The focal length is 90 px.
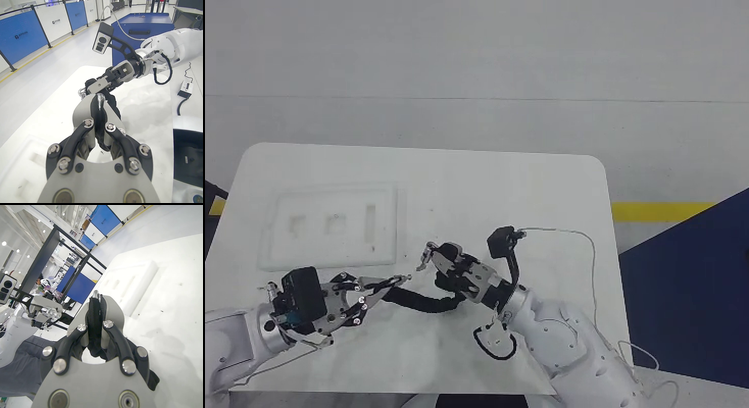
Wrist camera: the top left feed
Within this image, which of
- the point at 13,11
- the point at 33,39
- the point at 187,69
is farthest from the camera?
the point at 33,39

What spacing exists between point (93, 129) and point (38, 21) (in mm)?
3836

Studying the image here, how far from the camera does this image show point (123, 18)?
75.2 cm

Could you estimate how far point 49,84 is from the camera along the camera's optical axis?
5.414 ft

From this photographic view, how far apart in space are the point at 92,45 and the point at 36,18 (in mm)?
1770

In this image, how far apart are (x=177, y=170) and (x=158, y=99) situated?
0.41 metres

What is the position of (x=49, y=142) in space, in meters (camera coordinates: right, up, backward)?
(-0.191, -0.150, -0.324)

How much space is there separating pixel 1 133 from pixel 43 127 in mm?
1300

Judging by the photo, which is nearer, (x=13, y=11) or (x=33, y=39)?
(x=13, y=11)

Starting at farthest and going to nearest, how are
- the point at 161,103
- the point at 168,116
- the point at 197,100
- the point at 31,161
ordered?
the point at 197,100 > the point at 161,103 > the point at 168,116 > the point at 31,161

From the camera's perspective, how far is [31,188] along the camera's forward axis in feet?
0.69

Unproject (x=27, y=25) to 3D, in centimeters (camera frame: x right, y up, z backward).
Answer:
(-199.5, 207.4, -228.5)

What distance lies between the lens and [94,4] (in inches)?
172.96

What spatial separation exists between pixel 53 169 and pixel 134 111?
37.0cm

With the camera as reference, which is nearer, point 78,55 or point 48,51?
point 78,55

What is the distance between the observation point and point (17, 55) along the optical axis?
7.464ft

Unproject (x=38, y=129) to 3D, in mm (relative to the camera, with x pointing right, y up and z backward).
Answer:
(-265, -119, -370)

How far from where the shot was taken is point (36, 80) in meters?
1.80

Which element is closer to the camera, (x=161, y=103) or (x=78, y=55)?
(x=161, y=103)

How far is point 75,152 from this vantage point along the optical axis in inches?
2.63

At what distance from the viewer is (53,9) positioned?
110.21 inches

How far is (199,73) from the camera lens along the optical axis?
1.43 meters

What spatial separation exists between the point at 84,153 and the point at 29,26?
11.997 feet
